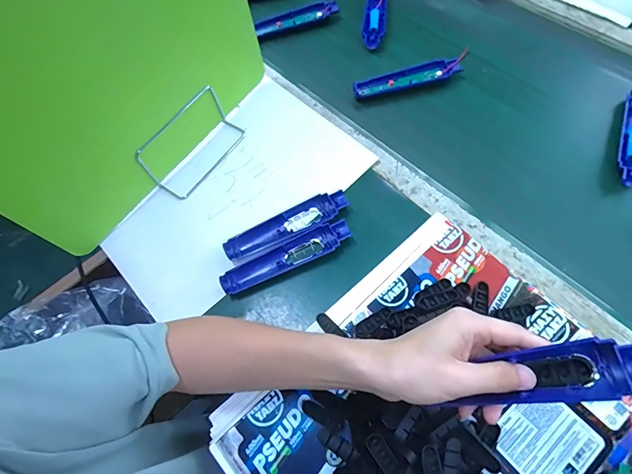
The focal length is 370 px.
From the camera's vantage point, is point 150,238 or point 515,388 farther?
point 150,238

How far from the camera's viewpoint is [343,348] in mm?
306

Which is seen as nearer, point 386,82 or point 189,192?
point 189,192

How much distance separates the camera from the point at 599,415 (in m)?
0.366

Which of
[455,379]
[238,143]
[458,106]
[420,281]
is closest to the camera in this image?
[455,379]

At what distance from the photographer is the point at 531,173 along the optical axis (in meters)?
0.709

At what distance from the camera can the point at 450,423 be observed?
34.4cm

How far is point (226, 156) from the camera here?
56.5 cm

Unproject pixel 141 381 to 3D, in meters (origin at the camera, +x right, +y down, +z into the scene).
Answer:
(-0.151, 0.125, 0.321)

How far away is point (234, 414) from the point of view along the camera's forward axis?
0.401 m

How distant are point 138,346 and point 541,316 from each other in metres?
0.421

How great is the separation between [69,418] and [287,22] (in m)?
0.684

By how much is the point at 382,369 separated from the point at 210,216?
337mm

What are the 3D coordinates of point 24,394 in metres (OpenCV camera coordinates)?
(-0.196, 0.106, 0.250)

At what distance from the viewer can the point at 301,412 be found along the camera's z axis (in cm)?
39.3

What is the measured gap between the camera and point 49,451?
250 millimetres

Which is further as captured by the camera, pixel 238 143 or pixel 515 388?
pixel 238 143

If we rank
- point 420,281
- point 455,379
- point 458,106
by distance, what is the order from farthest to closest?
point 458,106
point 420,281
point 455,379

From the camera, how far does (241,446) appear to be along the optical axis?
0.381 meters

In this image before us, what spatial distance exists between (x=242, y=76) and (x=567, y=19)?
56.0 cm

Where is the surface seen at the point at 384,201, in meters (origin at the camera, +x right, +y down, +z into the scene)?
(0.094, -0.049, 0.504)

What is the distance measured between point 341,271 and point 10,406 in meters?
0.331

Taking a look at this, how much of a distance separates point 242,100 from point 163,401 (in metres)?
0.486
